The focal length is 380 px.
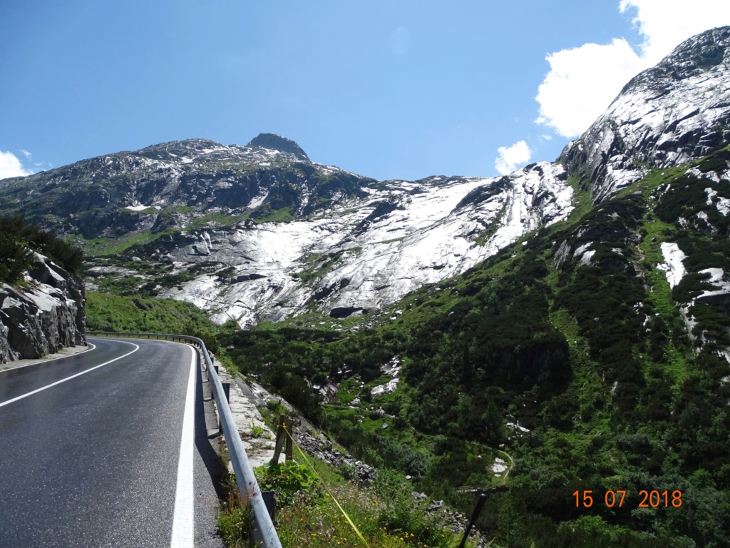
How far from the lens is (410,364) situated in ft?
181

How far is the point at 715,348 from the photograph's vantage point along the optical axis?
32219mm

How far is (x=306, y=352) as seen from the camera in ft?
215

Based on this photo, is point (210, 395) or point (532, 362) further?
point (532, 362)

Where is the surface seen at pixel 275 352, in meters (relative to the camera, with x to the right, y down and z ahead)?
(-15.33, 13.50, 65.50)

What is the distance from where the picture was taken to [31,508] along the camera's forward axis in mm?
4773

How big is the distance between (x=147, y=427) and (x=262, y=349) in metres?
60.5

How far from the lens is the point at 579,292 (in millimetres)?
51125

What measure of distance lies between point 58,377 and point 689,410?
3651 centimetres

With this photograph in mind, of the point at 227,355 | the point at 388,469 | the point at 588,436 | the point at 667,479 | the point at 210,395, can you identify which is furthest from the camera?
the point at 227,355

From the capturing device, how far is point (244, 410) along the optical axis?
12.1 meters

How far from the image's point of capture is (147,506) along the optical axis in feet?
16.8

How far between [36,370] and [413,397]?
124 ft

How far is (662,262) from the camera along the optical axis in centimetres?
5244

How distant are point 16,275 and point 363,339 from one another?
55.5 meters

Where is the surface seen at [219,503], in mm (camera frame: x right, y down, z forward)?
(-2089, 3300, 5504)

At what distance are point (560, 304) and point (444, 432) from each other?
26806 millimetres

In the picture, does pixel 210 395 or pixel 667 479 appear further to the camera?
pixel 667 479

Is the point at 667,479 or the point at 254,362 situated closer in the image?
the point at 667,479

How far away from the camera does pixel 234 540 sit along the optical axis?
442cm

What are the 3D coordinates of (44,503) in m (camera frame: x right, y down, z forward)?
(-4.14, 2.96, 4.94)

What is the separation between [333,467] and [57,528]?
9000 mm

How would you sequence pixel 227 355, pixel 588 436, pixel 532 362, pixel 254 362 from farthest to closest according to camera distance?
pixel 254 362 > pixel 532 362 > pixel 227 355 > pixel 588 436
